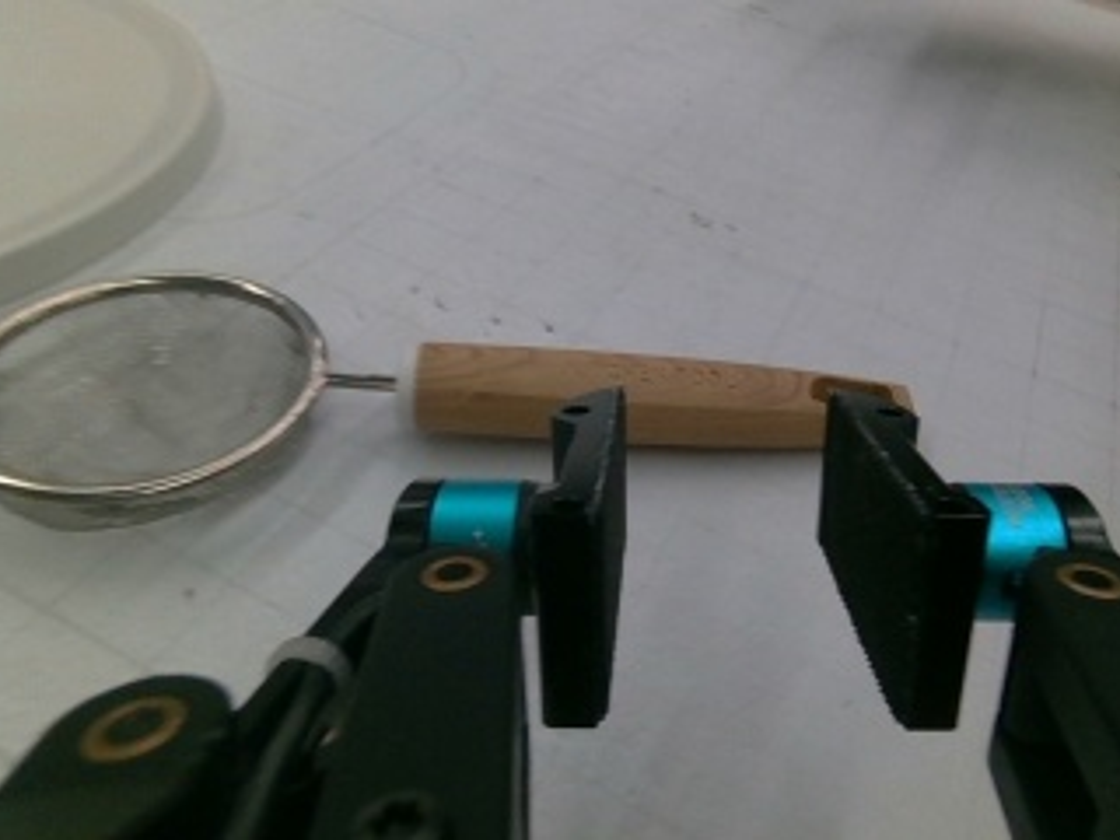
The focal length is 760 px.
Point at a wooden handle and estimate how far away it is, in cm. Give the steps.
Pixel: (491, 390)
Endpoints: (658, 441), (663, 358)
Apparent span = sqrt((663 - 658)^2 + (441 - 358)^2) = 83 px
Real span: about 1.9 cm
Distance from the camera = focal length * real span / apparent span = 760 * 1.9 / 83 = 17.4 cm
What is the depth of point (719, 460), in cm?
18.3
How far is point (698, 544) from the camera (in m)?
0.166
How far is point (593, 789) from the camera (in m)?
0.129
